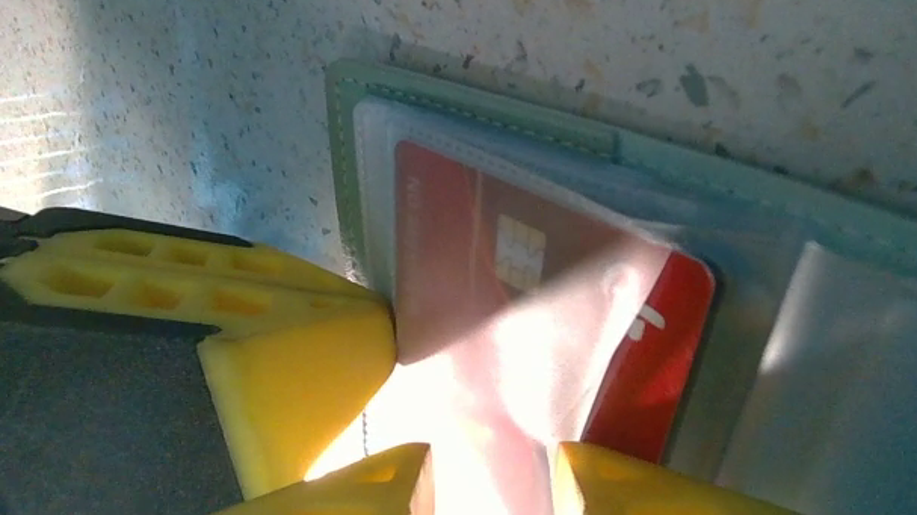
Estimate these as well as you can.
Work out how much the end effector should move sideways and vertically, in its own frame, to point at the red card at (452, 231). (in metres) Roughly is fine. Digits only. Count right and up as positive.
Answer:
(-0.01, 0.03)
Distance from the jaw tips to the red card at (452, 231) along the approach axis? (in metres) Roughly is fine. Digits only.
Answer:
0.02
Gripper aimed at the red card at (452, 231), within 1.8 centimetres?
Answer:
no
